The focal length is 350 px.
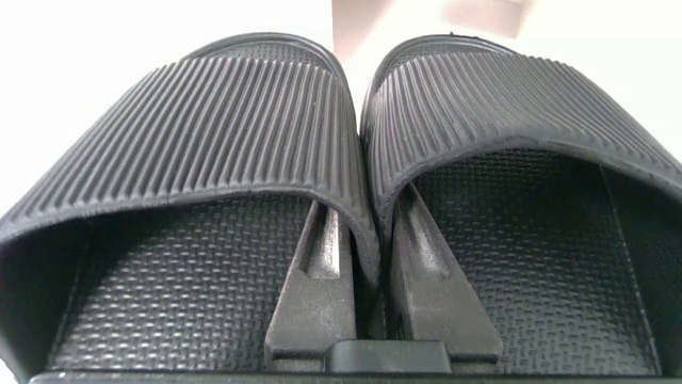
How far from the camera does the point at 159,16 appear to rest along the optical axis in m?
0.327

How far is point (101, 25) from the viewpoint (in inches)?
13.74

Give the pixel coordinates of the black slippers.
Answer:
[352,139]

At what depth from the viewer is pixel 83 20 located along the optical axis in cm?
34.8
